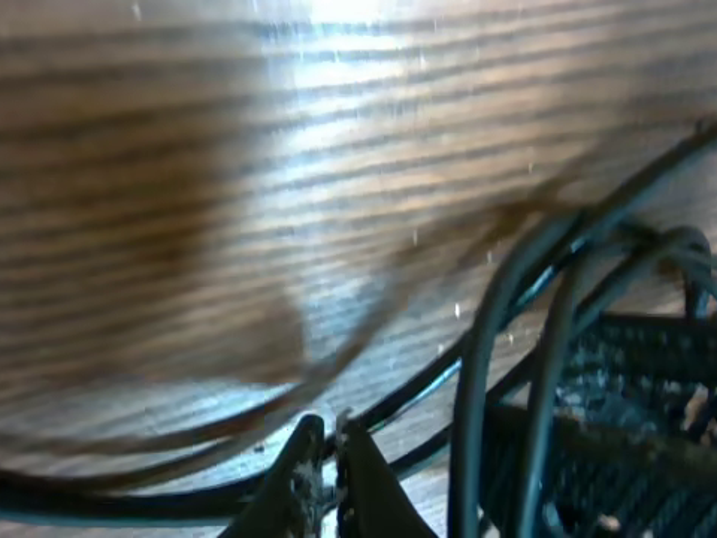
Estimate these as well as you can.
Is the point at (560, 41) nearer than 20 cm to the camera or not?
yes
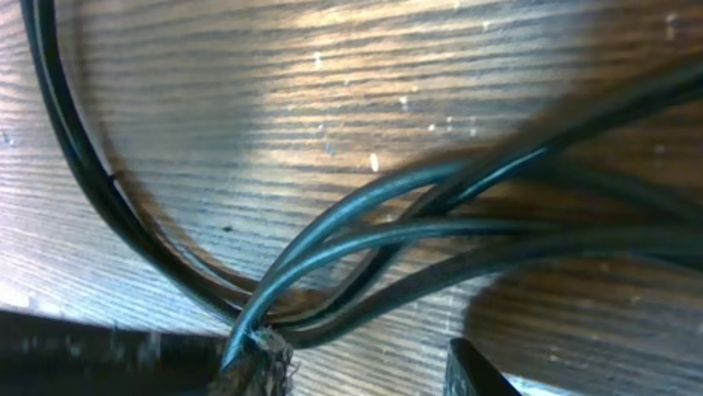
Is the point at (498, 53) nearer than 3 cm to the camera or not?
no
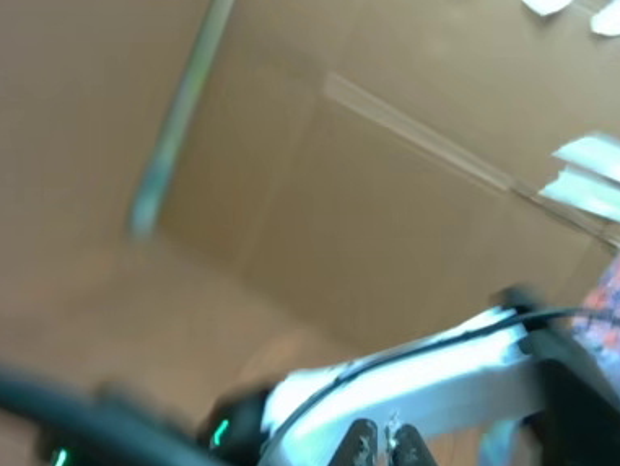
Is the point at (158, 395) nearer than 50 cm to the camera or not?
no
